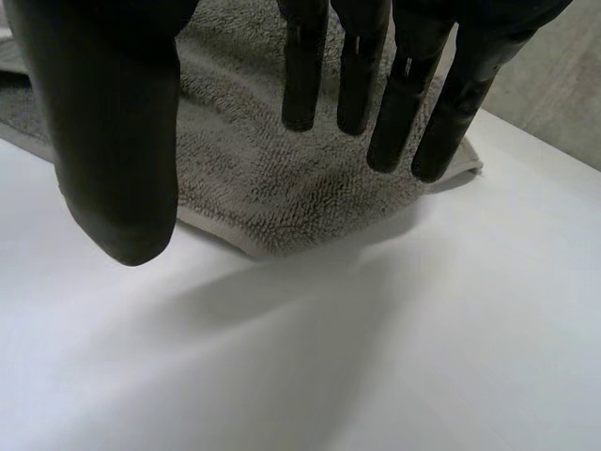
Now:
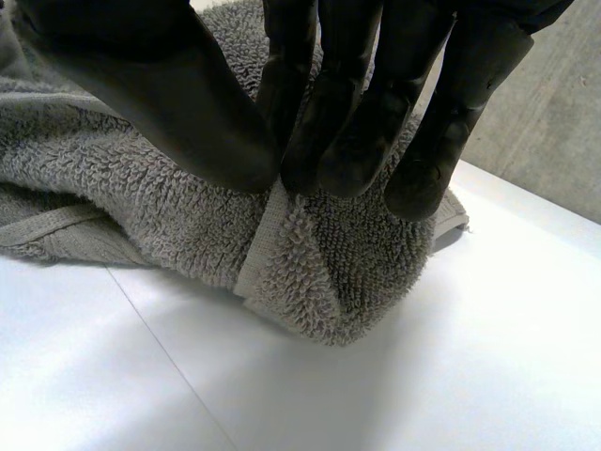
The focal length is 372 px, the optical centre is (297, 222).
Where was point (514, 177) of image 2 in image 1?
[537, 130]
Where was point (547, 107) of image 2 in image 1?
[577, 63]
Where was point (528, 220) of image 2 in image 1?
[541, 170]
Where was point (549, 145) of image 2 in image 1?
[575, 100]
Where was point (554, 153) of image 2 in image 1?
[578, 108]
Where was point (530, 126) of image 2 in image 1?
[558, 81]
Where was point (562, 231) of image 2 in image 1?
[571, 181]
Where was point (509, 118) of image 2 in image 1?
[539, 73]
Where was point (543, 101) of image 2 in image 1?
[574, 57]
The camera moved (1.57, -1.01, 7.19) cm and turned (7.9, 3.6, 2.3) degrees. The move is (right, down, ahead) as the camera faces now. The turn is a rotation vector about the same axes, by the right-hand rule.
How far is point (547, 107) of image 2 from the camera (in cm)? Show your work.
Match in image 1: (577, 63)
Lens distortion: small
Corrected for the turn = (577, 63) rotated by (-7.9, -3.6, -2.3) degrees = (525, 116)
Disparity in x = 525 - 547 = -22 px
Pixels from centre = 525 - 297 = 228 px
Depth = (focal length * move right - pixels from centre * move ahead) / disparity = (372 * 1.57 - 228 * 7.19) / (-22) = (584.04 - 1639.32) / (-22) = -1055.28 / (-22) = 48.0 cm
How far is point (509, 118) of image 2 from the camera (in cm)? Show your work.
Match in image 1: (539, 73)
Lens distortion: small
Corrected for the turn = (539, 73) rotated by (-7.9, -3.6, -2.3) degrees = (493, 126)
Disparity in x = 493 - 509 = -16 px
Pixels from centre = 493 - 297 = 196 px
Depth = (focal length * move right - pixels from centre * move ahead) / disparity = (372 * 1.57 - 196 * 7.19) / (-16) = (584.04 - 1409.24) / (-16) = -825.2 / (-16) = 51.6 cm
